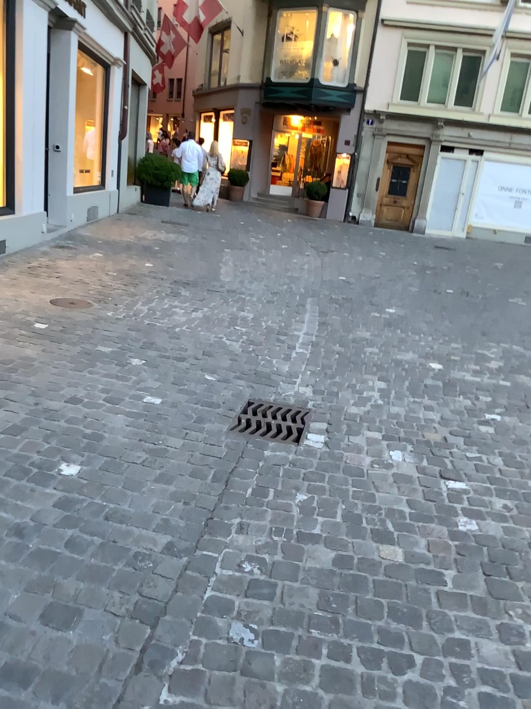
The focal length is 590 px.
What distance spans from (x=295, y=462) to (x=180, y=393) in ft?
3.00

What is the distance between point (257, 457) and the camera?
8.95ft

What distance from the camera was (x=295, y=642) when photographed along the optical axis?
1661 millimetres

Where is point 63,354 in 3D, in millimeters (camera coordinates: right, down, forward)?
(-1233, 48, 3623)

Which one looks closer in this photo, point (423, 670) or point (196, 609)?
point (423, 670)

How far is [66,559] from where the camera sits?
73.5 inches

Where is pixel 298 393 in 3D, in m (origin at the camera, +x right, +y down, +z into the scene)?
(0.21, 0.28, 3.58)

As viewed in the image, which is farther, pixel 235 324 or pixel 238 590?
pixel 235 324

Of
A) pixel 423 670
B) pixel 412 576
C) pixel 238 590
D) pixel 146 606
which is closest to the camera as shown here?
pixel 423 670

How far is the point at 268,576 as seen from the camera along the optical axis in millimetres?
1931

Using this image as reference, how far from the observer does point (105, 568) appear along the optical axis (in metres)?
1.86

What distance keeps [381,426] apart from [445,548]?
109cm

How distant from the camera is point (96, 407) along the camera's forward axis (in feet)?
9.74

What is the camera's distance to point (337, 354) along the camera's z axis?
4387 millimetres

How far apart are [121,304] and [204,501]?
2.94 m

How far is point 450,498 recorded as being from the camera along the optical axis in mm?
2502

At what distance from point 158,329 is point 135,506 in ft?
7.69

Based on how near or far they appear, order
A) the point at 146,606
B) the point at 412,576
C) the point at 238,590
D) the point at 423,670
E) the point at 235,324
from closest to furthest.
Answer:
the point at 423,670, the point at 146,606, the point at 238,590, the point at 412,576, the point at 235,324

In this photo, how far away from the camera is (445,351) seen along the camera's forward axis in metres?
4.66

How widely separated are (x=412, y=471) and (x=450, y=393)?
47.1 inches

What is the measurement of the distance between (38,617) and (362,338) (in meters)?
3.59

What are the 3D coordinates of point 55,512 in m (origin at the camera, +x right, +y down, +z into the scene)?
(-0.74, 0.59, 2.09)

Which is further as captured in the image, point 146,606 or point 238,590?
point 238,590
